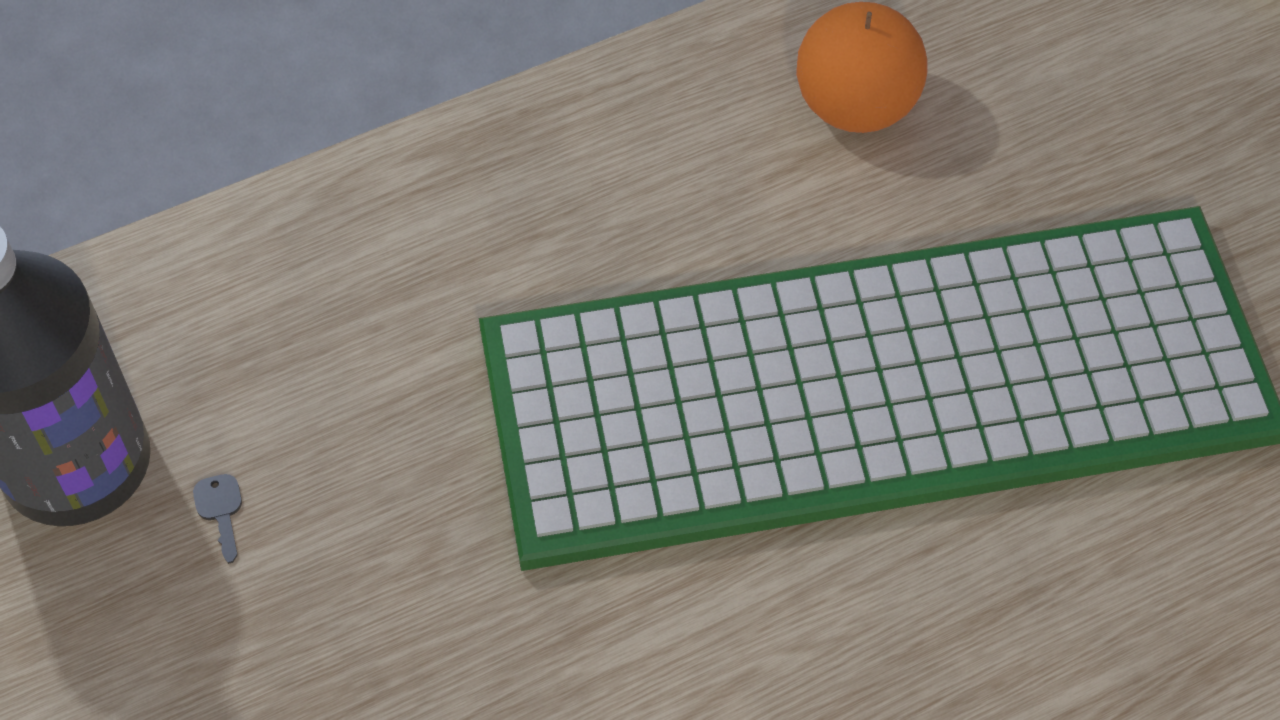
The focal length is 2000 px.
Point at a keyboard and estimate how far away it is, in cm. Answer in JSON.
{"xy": [871, 385], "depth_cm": 92.6}
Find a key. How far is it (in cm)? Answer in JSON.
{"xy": [220, 508], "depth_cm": 90.9}
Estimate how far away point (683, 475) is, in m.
0.91
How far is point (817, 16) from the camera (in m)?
1.06
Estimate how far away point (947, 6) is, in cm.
106.8
